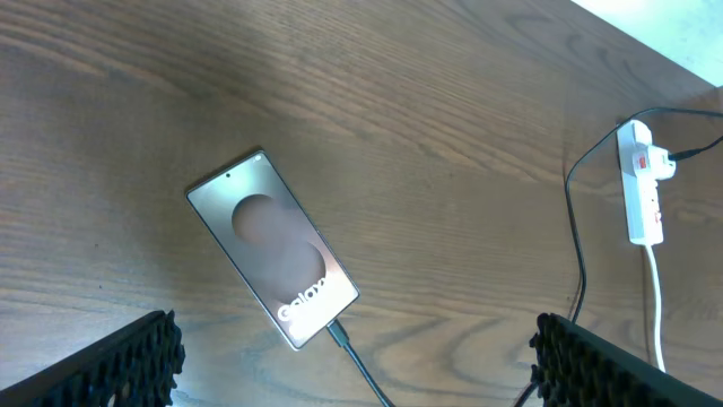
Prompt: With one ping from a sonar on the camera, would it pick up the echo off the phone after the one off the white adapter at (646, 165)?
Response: no

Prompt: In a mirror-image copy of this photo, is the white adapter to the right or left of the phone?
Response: left

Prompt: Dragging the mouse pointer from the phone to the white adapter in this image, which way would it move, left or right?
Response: right

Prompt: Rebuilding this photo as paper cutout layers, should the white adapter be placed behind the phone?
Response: yes

